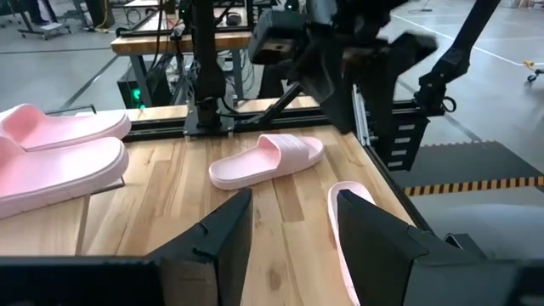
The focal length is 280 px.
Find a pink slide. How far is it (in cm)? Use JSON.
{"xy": [286, 153], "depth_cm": 55.5}
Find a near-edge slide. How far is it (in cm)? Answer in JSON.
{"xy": [358, 186], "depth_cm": 50.5}
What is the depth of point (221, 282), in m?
0.07
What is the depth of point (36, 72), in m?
3.71
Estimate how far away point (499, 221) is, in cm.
54.5
